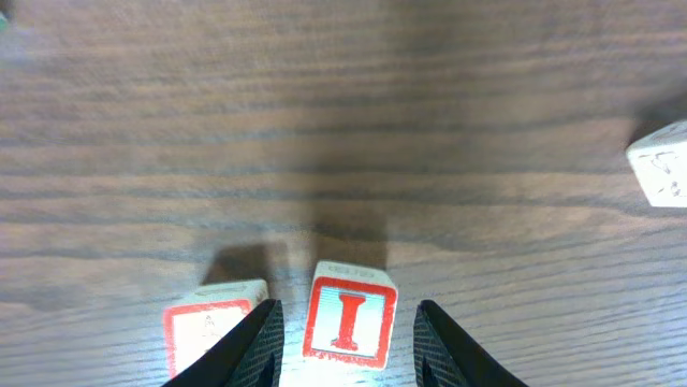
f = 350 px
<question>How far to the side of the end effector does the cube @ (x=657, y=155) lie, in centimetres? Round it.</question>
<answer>13 right</answer>
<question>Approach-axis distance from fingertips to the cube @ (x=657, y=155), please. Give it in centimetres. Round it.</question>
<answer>6</answer>
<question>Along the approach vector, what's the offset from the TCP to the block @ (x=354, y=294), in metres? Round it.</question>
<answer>0.02</answer>
